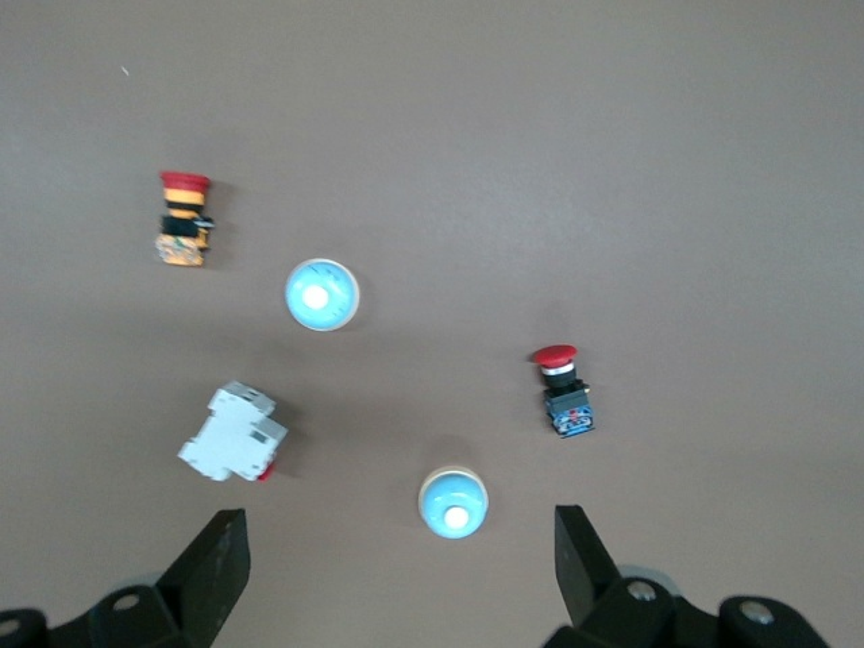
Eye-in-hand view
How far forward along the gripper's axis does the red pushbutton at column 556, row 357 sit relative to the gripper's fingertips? about 294 millimetres
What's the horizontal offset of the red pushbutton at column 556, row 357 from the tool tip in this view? right 120 millimetres
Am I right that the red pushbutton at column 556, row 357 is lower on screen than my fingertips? no
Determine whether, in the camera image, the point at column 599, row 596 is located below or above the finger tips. below
